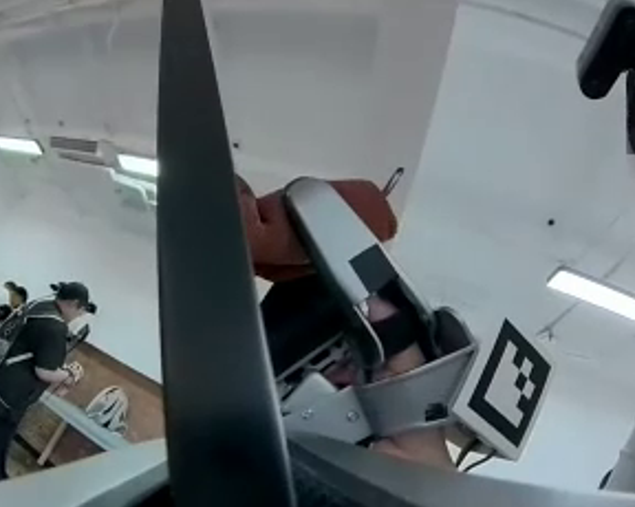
What's the length of the vector from the point at (508, 67) to the point at (126, 417)? [m]

Around 4.50 m, point to point.

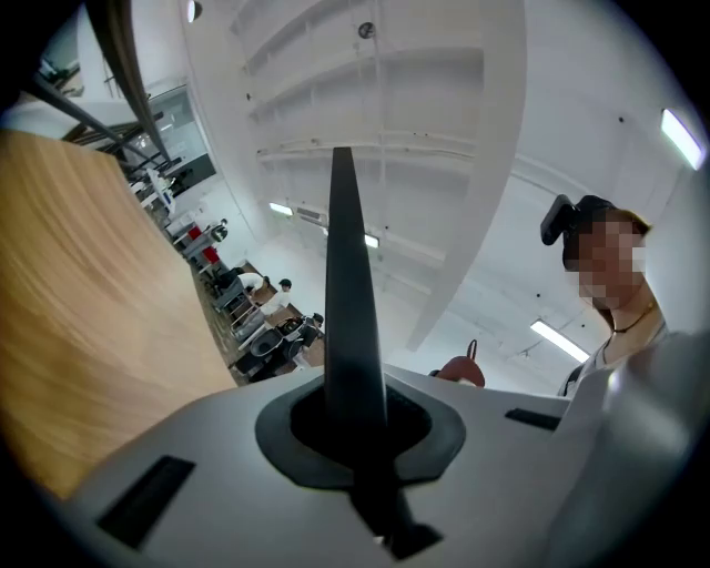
What's the length of the vector from the point at (251, 307) to the point at (465, 266)? [m]

Around 4.42 m, point to point.

